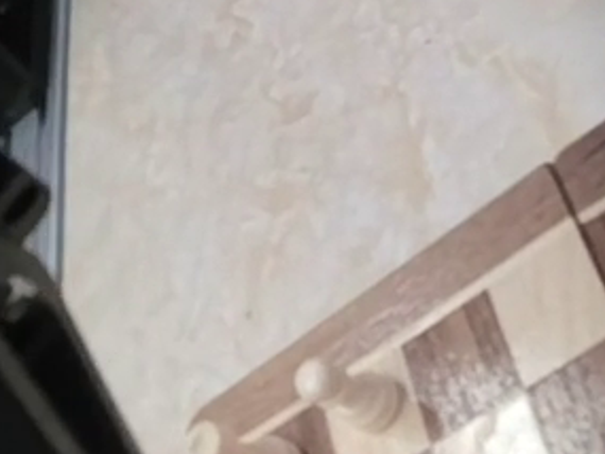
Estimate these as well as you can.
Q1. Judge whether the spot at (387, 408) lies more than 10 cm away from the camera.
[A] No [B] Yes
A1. B

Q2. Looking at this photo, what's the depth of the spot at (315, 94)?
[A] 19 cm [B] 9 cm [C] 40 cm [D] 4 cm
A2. C

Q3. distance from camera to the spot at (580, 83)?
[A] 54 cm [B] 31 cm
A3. B

